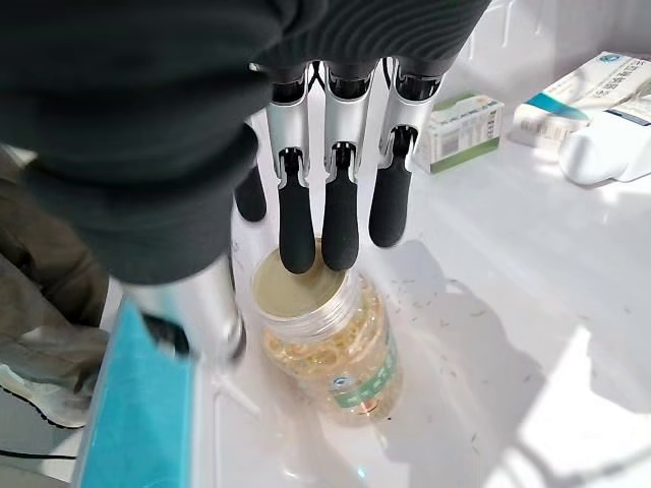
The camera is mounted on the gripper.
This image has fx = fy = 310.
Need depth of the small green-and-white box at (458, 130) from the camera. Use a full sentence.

The estimated depth of the small green-and-white box at (458, 130) from the camera is 0.259 meters.

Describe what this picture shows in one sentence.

A black and silver robotic hand reaches over a clear jar of yellowish contents on a white surface, with some small boxes and a white item nearby.

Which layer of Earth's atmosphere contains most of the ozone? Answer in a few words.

The stratosphere

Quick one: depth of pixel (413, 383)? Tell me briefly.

The camera is separated from pixel (413, 383) by 0.161 meters.

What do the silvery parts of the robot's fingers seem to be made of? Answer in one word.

Metal

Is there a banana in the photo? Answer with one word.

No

